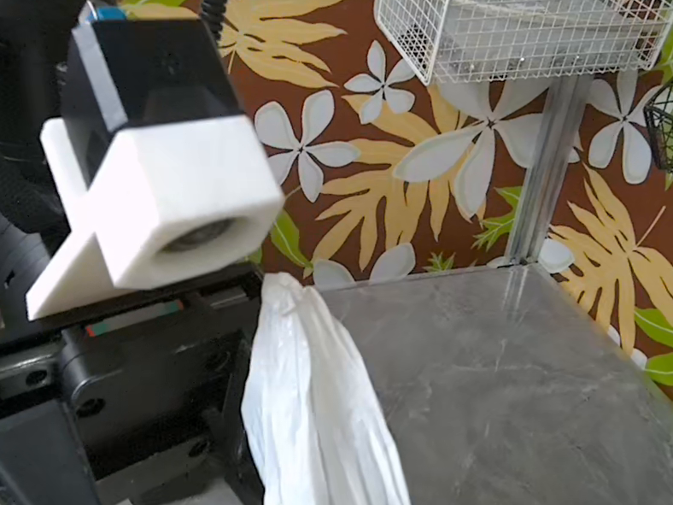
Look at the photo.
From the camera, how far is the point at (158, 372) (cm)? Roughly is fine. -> Its depth is about 16 cm.
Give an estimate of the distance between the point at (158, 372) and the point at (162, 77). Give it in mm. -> Close to 86 mm.
